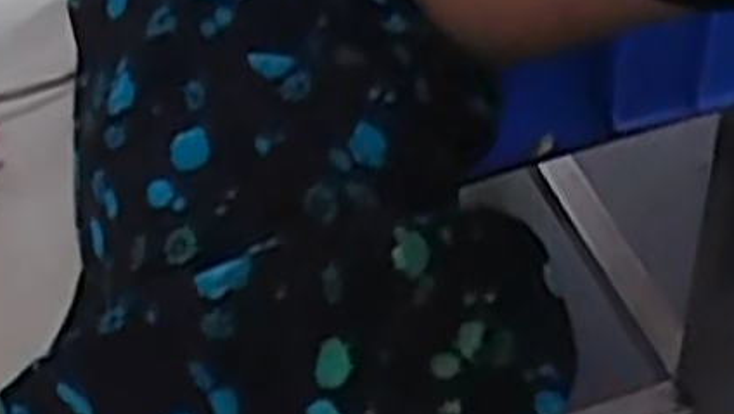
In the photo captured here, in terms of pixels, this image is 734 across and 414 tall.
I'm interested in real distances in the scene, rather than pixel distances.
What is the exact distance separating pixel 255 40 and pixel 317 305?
74 mm

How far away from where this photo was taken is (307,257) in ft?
0.838

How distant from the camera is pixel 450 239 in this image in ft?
0.903

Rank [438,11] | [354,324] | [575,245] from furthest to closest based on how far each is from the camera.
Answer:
1. [575,245]
2. [438,11]
3. [354,324]

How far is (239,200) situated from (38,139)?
0.131m

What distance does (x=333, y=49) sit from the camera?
12.11 inches

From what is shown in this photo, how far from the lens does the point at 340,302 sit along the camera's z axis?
9.95 inches

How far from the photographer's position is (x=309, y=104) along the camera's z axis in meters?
0.295

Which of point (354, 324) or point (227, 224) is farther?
point (227, 224)

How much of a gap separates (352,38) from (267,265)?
80mm

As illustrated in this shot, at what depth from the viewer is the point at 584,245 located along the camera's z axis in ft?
3.362

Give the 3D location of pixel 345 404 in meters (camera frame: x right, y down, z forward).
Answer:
(-0.004, 0.036, 0.248)

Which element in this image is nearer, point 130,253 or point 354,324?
point 354,324

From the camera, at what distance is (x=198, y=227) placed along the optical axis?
282 millimetres

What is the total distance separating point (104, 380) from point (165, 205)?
4.6 centimetres

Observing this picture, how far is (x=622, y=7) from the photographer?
1.095ft

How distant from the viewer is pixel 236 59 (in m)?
0.296

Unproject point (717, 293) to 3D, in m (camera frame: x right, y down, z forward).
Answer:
(0.246, 0.061, 0.990)

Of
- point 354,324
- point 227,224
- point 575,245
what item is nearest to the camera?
point 354,324

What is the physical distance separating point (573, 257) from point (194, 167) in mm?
756

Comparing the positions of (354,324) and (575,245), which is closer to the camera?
(354,324)

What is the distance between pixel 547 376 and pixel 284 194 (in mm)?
69

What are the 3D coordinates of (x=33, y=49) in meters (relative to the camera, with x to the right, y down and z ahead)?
(-0.104, -0.049, 0.424)
